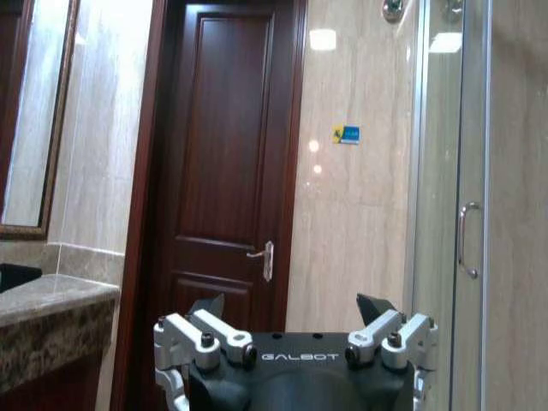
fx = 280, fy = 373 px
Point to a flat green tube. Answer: This image doesn't seem to have a flat green tube in it.
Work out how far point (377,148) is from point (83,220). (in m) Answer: 1.50 meters.
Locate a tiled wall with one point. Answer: (342,197)
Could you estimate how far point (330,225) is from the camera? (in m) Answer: 1.28 meters.
